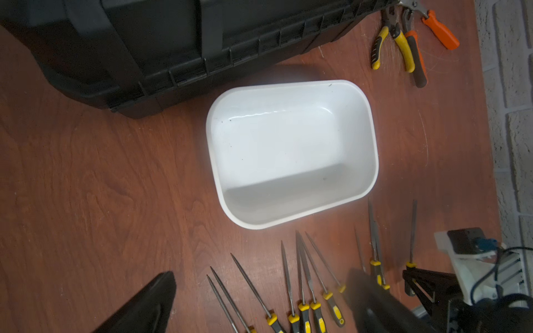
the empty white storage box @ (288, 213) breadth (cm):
16.4
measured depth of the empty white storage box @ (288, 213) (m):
0.252
